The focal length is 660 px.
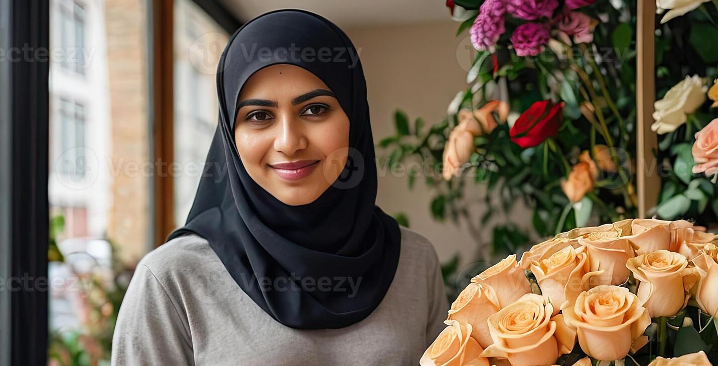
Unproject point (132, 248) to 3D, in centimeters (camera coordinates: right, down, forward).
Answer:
(-79, 23, 231)

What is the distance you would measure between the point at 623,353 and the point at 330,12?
245 cm

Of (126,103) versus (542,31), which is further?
(126,103)

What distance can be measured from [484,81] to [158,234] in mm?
1499

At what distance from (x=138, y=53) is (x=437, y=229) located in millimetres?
1483

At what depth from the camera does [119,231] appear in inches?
87.9

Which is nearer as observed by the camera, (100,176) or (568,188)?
(568,188)

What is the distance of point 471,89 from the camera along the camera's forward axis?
5.06 ft

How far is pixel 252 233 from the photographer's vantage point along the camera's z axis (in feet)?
3.14

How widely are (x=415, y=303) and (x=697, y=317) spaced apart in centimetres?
53

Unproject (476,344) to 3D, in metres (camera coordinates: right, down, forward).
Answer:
(0.10, 0.14, 0.57)

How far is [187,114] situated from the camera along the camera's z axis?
9.01 ft

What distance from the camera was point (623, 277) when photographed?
21.9 inches

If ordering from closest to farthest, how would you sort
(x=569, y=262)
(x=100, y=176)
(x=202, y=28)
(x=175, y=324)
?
(x=569, y=262) < (x=175, y=324) < (x=100, y=176) < (x=202, y=28)

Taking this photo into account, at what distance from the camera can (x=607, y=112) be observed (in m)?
1.42

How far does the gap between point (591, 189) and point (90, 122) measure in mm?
1525

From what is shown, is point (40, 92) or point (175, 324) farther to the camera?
point (40, 92)

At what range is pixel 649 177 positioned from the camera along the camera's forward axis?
1276 mm

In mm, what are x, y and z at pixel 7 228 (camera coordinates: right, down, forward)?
(-606, 78, 1135)

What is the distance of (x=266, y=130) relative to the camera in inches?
36.5

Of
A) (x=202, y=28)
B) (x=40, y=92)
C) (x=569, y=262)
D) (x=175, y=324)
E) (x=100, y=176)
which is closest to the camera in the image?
(x=569, y=262)

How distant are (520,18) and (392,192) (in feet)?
5.26

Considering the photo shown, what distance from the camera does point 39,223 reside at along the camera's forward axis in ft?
3.88
